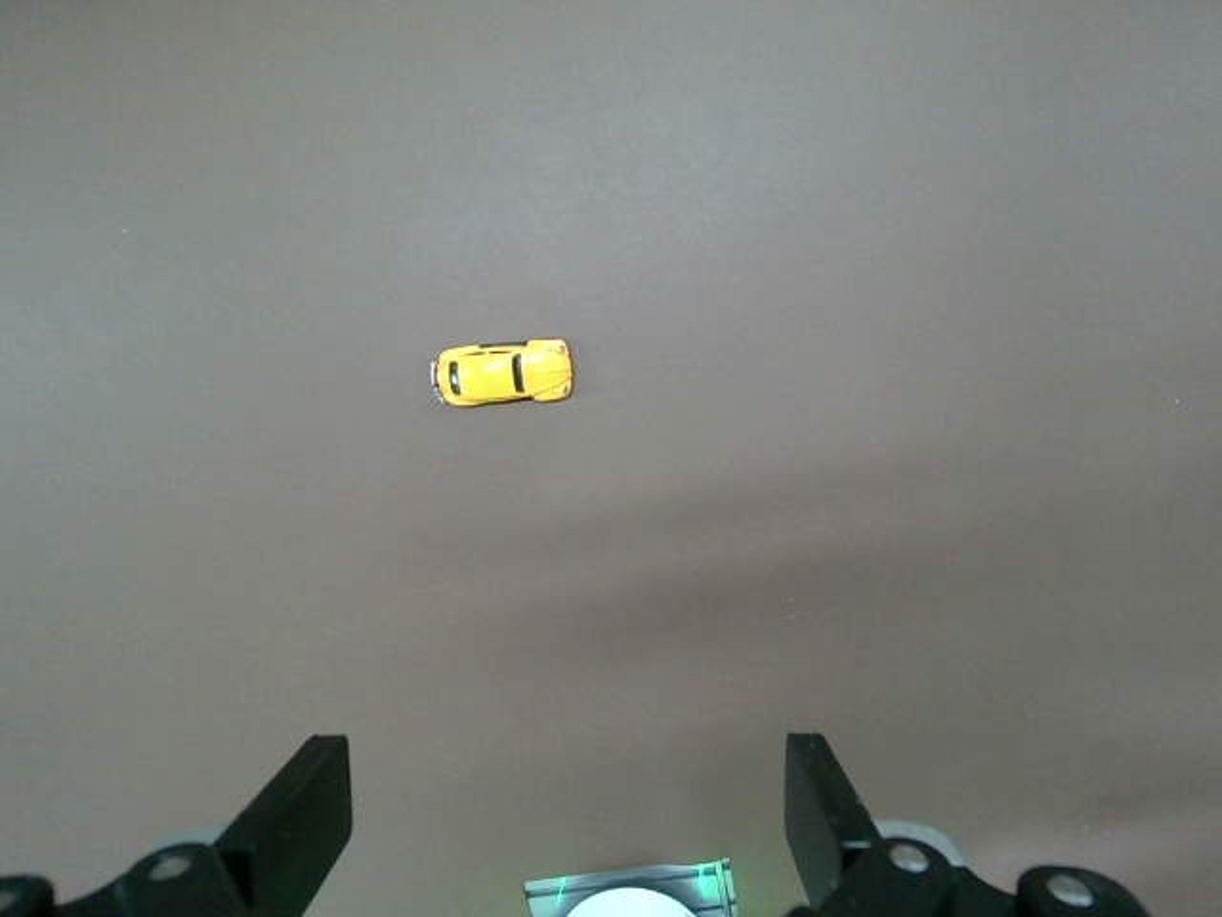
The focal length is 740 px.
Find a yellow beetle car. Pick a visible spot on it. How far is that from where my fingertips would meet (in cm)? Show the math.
Where the fingertips would meet: pixel (570, 746), depth ≈ 16.4 cm
Yellow beetle car: pixel (478, 373), depth ≈ 55.9 cm
Ahead = object depth − fingertip depth = 55.9 − 16.4 = 39.5 cm
Right of the fingertips ≈ -9.4 cm
Down from the fingertips ≈ -13.3 cm
Total distance = √(ahead² + right² + down²) = √(39.5² + (-9.4)² + (-13.3)²) = 42.7 cm
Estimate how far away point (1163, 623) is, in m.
0.613
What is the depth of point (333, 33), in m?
0.546
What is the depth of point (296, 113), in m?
0.559
